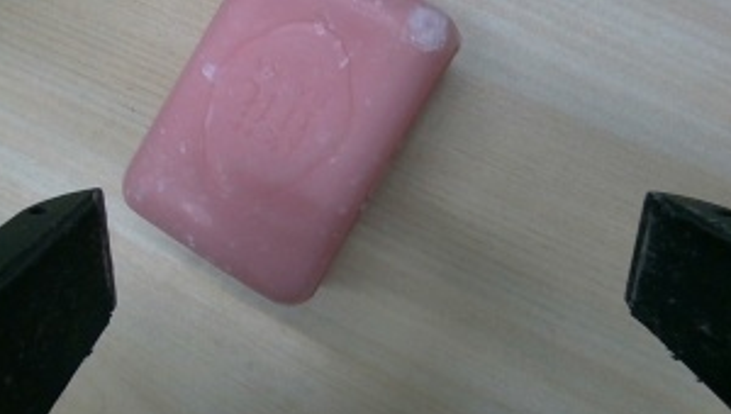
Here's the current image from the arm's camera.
Of the spot at pixel (490, 101) and the spot at pixel (218, 25), which is a longer way from the camera? Tell me briefly. Answer: The spot at pixel (490, 101).
Of the soap at pixel (291, 166) and the spot at pixel (123, 96), which is a longer way from the camera? Tell me briefly. Answer: The spot at pixel (123, 96).
Of the spot at pixel (327, 186) and the spot at pixel (127, 227), which is a longer way from the camera? Tell me briefly. Answer: The spot at pixel (127, 227).
I need to know if the spot at pixel (659, 3) is closer than 8 cm to the camera. Write 1 for yes and 0 for no. Answer: 0
